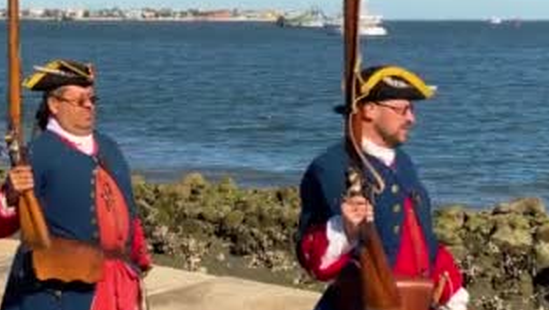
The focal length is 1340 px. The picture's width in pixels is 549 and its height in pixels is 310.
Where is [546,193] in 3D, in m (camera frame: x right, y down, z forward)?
(4.60, 0.65, 22.94)

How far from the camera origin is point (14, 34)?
445cm

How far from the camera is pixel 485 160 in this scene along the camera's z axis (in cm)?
2787

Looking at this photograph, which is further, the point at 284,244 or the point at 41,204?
the point at 284,244

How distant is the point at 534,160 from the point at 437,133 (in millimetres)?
5455

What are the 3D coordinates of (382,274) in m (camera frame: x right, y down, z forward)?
(0.29, 0.32, 3.62)

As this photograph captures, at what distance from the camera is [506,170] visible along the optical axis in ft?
86.0

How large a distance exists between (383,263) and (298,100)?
142 feet

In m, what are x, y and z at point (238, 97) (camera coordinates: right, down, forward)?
(-1.31, -2.11, 48.98)

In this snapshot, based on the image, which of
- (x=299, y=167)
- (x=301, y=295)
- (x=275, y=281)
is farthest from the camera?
(x=299, y=167)

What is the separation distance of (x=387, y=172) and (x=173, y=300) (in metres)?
2.24

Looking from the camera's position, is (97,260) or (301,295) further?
(301,295)

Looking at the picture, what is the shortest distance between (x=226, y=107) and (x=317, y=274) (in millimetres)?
39589

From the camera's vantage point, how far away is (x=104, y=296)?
446cm

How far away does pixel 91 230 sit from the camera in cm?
439

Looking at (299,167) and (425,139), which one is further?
(425,139)

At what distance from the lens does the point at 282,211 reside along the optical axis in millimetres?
13546

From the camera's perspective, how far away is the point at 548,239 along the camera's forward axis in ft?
42.3

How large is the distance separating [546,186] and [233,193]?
9.62 metres

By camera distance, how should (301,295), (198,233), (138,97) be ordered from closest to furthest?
1. (301,295)
2. (198,233)
3. (138,97)

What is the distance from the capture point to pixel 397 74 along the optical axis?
12.5 ft

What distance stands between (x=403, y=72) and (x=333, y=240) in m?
0.52

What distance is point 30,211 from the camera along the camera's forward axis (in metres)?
4.20
